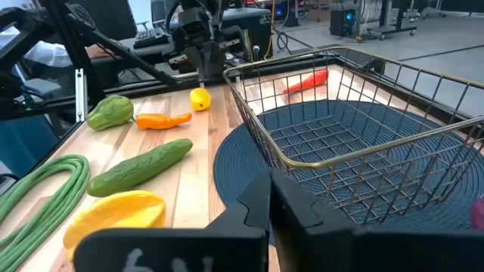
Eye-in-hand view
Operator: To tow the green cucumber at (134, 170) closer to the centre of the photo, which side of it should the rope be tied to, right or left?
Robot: right
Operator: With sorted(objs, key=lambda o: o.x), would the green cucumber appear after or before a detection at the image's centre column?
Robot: before
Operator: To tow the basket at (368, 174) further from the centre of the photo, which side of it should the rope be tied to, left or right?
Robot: right
